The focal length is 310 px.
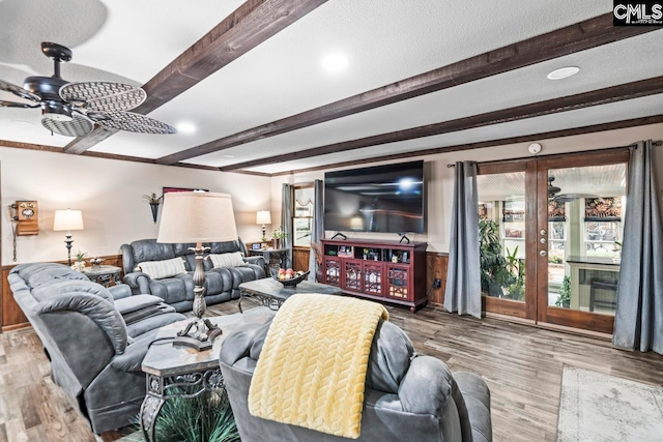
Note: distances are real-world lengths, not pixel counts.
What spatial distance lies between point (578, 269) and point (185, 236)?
417 cm

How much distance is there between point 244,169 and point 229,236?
4.76m

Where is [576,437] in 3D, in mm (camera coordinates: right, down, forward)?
(1538, 1359, 1972)

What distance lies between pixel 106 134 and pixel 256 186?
3.49m

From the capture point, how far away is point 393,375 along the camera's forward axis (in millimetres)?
847

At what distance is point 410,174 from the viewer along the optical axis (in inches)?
184

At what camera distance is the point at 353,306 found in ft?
3.31

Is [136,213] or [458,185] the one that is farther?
[136,213]

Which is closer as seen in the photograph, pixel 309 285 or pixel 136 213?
pixel 309 285

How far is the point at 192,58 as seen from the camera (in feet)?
6.04

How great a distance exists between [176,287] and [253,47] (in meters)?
3.68

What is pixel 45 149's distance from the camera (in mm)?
4281

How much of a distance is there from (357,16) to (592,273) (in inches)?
151

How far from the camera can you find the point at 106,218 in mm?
4797

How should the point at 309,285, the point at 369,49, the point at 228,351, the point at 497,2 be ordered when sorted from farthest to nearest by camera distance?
1. the point at 309,285
2. the point at 369,49
3. the point at 497,2
4. the point at 228,351

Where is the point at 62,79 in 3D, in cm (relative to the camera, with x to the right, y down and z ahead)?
(-177, -93, 207)

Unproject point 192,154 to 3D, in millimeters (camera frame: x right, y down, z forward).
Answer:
(-2101, -1000, 4734)

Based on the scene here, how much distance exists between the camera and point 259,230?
694 cm

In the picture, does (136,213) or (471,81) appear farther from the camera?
(136,213)

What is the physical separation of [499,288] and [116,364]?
4.19 metres

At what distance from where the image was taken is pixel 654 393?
2.41m

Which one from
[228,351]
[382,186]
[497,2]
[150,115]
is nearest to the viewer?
[228,351]

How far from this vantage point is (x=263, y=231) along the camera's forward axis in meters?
6.70
